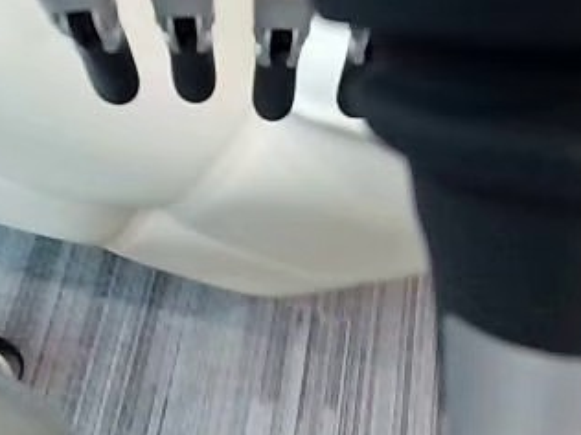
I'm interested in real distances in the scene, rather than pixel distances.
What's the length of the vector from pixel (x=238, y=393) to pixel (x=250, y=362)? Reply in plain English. Going straight from pixel (x=238, y=393) to pixel (x=250, y=362) covers 4cm.
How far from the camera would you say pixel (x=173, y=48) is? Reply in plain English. Pixel (x=173, y=48) lies at roughly 18cm from the camera.
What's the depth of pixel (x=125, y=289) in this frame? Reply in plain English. In camera coordinates, pixel (x=125, y=289) has a depth of 65cm.
